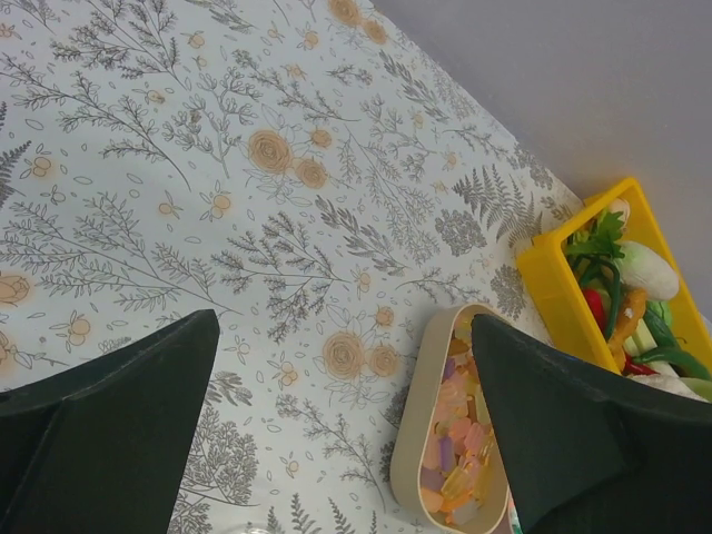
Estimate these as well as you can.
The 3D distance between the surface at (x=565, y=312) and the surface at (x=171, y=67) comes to 0.45 m.
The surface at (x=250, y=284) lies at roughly 0.33 m from the camera.
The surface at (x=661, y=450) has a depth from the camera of 0.06 m.
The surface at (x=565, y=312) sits 0.47 m from the camera.
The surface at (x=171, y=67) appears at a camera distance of 0.34 m.
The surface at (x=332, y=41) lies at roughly 0.44 m from the camera.
